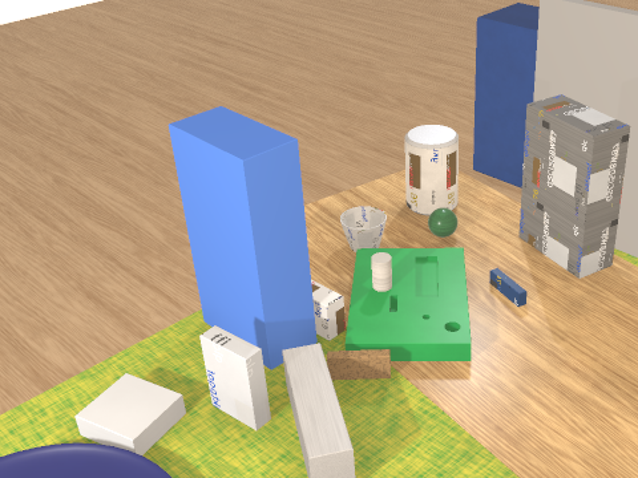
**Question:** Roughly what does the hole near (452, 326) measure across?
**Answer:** 0.7 in.

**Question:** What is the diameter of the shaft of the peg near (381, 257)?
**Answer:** 0.9 in.

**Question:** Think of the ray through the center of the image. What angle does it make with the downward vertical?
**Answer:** 59 deg.

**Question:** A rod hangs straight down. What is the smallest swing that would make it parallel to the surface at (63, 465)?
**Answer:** 69 deg.

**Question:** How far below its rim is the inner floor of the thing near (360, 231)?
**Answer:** 1.6 in.

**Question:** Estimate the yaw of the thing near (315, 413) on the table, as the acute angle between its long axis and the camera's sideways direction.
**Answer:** 79 deg.

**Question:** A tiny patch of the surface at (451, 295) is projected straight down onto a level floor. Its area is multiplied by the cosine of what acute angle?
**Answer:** 0 deg.

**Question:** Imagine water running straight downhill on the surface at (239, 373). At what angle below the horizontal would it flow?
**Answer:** 90 deg.

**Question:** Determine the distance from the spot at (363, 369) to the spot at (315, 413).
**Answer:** 4.5 in.

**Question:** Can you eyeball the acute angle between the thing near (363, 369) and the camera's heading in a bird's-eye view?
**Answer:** 84 deg.

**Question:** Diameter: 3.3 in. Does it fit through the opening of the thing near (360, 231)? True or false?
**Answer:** False.

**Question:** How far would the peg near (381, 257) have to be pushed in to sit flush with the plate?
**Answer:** 1.6 in.

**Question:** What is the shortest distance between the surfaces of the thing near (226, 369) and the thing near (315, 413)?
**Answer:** 0.9 in.

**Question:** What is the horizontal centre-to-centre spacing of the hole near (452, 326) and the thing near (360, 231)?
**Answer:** 9.3 in.

